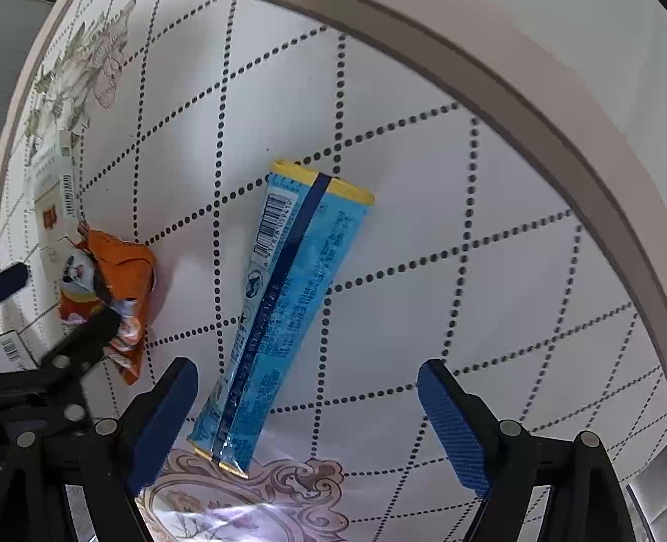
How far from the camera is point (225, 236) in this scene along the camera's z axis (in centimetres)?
14.1

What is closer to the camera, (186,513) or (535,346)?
(535,346)

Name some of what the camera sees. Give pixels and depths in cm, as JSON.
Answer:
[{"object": "blue packet", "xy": [288, 298], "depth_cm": 12.8}, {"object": "white packet", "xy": [53, 196], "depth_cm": 15.9}, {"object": "orange snack bag", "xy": [125, 283], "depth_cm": 12.8}, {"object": "table", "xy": [410, 145], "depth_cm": 11.8}, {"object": "cloth", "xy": [237, 517], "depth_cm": 19.5}]

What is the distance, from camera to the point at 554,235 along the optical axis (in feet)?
0.373

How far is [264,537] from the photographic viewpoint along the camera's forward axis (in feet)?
0.649

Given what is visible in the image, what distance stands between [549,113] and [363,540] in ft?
0.969

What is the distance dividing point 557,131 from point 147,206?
0.676 feet

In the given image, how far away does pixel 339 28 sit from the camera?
110 mm

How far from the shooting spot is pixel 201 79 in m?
0.125

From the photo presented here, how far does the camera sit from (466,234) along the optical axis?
122 millimetres

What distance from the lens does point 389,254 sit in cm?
12.9

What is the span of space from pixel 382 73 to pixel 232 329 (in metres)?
0.139

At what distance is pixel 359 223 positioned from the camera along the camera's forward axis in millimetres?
120

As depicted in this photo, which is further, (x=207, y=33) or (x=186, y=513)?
(x=186, y=513)

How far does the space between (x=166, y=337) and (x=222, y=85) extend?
0.140 m

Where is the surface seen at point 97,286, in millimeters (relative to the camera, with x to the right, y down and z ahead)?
(-115, 7, 122)

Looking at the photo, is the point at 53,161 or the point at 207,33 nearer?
the point at 207,33

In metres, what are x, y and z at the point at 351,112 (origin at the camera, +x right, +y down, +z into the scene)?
(0.008, -0.066, 0.119)
